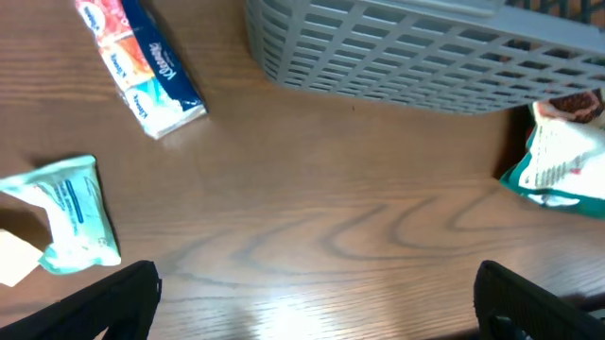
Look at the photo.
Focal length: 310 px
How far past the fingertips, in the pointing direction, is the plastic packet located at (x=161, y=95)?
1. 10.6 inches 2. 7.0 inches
1.
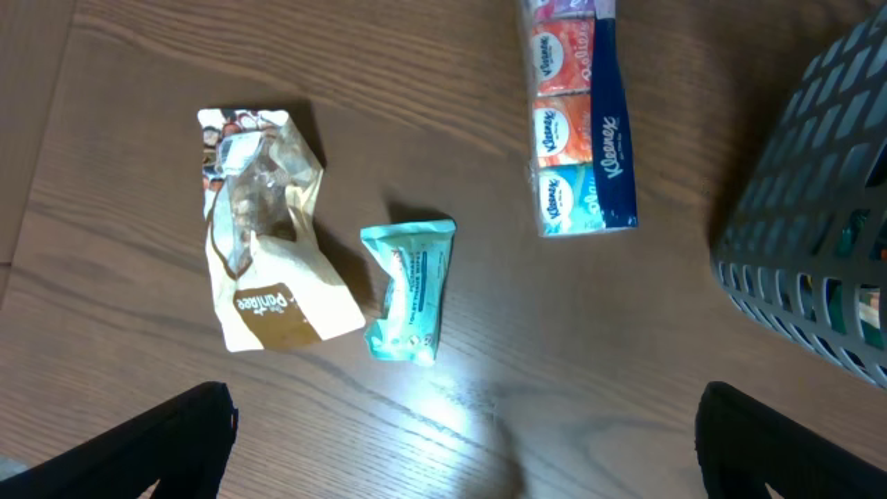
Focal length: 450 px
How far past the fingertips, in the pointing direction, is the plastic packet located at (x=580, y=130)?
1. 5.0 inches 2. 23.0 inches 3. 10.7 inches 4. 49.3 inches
3.
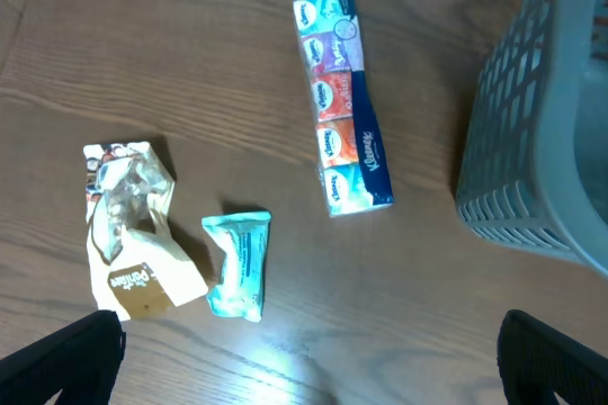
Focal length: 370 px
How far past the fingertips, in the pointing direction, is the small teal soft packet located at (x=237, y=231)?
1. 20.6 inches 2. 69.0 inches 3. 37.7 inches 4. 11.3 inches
4.
